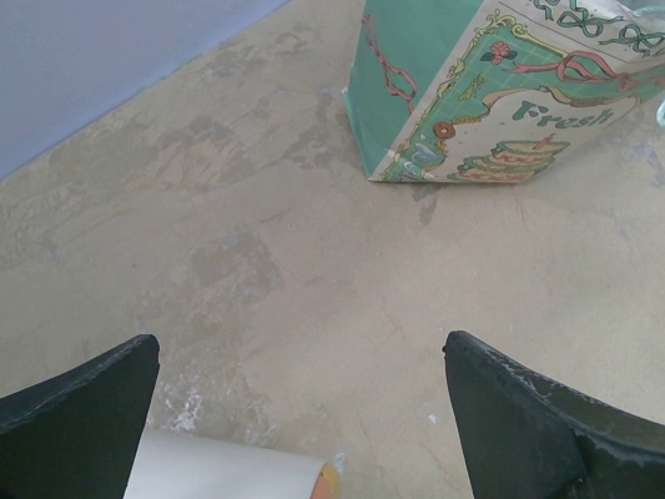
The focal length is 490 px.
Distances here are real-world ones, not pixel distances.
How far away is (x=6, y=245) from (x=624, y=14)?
1.841ft

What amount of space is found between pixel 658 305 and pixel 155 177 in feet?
1.67

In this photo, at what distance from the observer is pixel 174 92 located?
22.25 inches

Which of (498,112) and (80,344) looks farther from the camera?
(80,344)

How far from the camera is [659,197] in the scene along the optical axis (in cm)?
48.4

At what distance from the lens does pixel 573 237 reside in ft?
1.55

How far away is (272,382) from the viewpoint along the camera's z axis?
1.402 feet

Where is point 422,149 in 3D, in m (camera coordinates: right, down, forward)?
(0.079, -0.088, 0.432)

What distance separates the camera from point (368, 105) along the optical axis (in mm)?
463

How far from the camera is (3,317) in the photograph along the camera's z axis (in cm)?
46.2

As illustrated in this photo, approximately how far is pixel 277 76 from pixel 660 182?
0.42 meters

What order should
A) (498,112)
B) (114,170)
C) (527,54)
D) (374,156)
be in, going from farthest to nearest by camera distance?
(114,170), (374,156), (498,112), (527,54)

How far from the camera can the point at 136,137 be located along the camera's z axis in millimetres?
541

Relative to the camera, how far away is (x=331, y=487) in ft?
0.79

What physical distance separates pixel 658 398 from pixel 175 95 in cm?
57.3

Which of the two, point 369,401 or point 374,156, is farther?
point 374,156

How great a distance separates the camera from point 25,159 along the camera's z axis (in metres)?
0.54

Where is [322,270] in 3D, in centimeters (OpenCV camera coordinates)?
(-1.0, 2.0, 46.8)

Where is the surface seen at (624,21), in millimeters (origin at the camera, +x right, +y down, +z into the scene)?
(164, -128, 275)

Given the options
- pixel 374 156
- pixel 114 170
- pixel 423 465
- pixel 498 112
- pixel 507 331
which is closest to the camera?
pixel 498 112

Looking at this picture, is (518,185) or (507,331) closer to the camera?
(507,331)

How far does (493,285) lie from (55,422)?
1.371 feet

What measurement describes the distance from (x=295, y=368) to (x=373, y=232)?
0.15m
